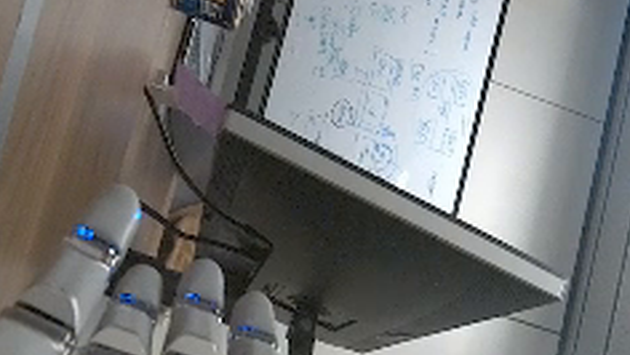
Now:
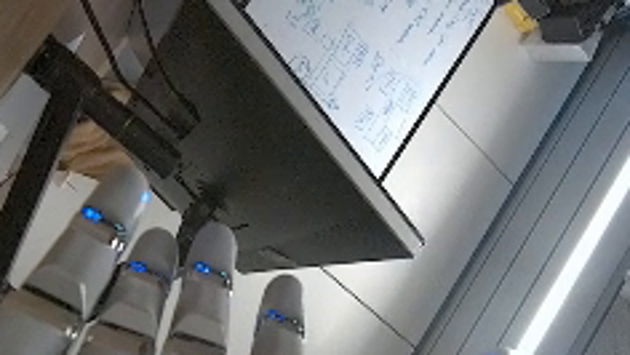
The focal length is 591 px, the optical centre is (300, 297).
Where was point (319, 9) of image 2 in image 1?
[341, 49]
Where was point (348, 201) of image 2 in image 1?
[456, 267]
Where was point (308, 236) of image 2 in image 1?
[427, 314]
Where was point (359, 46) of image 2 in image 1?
[393, 65]
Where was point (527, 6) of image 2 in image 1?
out of view
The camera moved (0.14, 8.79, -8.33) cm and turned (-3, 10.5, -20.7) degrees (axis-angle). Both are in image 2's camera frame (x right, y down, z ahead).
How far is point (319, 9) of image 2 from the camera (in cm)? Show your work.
Same point in image 1: (341, 49)
Lens distortion: small, but non-square pixels can throw off triangulation
Depth ≈ 211.4 cm
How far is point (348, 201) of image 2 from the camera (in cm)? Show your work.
Same point in image 1: (456, 267)
Lens distortion: small, but non-square pixels can throw off triangulation
Depth ≈ 70.4 cm
